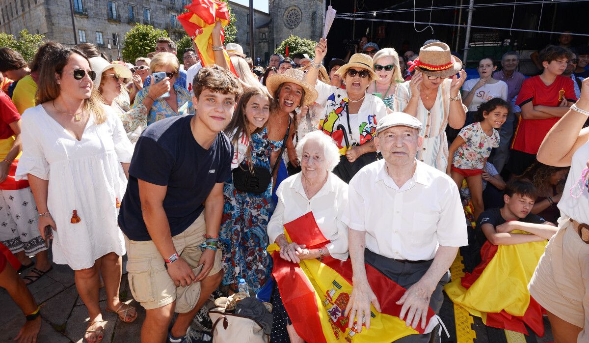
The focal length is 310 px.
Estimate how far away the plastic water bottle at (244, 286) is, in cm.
289.1
